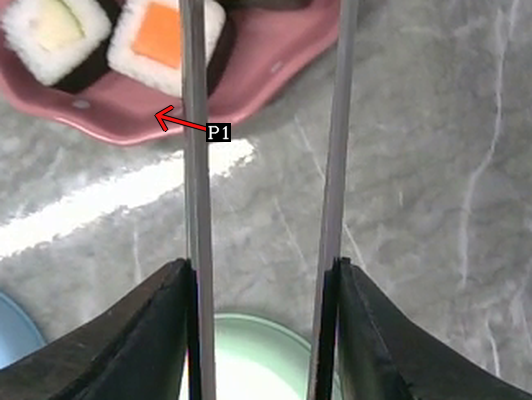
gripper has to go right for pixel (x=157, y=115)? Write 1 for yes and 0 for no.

0

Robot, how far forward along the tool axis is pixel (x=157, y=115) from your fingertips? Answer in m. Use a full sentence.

The approach depth from the fingertips to pixel (x=157, y=115) is about 0.120 m.

